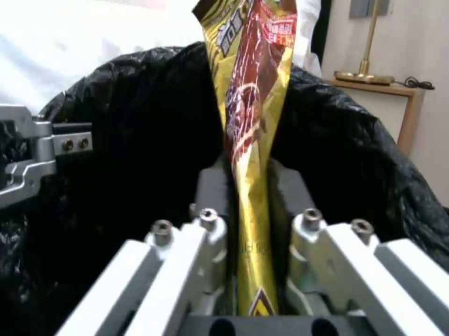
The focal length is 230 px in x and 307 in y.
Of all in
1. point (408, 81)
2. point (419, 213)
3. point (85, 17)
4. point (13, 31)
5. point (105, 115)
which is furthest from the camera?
point (408, 81)

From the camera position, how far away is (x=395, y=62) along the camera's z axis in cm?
108.6

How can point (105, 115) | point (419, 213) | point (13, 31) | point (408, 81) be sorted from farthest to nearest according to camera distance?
1. point (408, 81)
2. point (13, 31)
3. point (105, 115)
4. point (419, 213)

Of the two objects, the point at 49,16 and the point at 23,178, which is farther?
the point at 49,16

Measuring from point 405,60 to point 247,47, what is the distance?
4.296ft

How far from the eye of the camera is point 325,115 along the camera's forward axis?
17.8 centimetres

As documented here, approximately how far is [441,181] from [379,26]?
0.621 m

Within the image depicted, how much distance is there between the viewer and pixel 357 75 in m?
0.896

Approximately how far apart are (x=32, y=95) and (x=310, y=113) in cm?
43.6

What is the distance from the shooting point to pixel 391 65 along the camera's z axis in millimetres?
1100

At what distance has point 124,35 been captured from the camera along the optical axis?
0.472 meters

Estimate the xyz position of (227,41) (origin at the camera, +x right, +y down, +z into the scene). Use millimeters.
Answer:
(2, -56, 131)

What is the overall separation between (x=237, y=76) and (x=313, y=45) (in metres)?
1.343

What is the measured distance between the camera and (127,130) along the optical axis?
18.6cm

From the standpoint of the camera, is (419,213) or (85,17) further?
(85,17)

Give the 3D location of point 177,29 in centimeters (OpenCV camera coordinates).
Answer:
(-12.1, -27.1, 58.0)

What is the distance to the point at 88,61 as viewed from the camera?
42.5 cm

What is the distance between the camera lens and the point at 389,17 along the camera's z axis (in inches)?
42.60

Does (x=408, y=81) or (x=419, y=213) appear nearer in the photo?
(x=419, y=213)

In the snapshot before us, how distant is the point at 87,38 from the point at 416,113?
1.151 meters

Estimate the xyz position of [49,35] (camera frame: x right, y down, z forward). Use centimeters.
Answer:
(-30.1, -17.4, 38.7)

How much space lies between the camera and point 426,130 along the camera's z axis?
3.408ft

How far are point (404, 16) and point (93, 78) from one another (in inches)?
53.91
